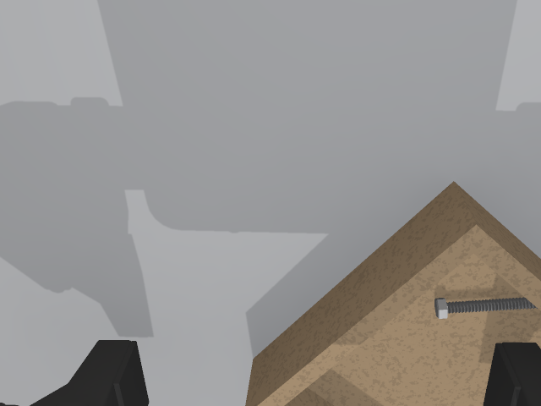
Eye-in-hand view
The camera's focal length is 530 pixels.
the bolt seen at (479, 305) distance to camera:
127mm
the bolt seen at (479, 305) → the spot at pixel (479, 92) length:
51mm
front-most of the spot at pixel (217, 296), the spot at pixel (346, 130):
the spot at pixel (346, 130)
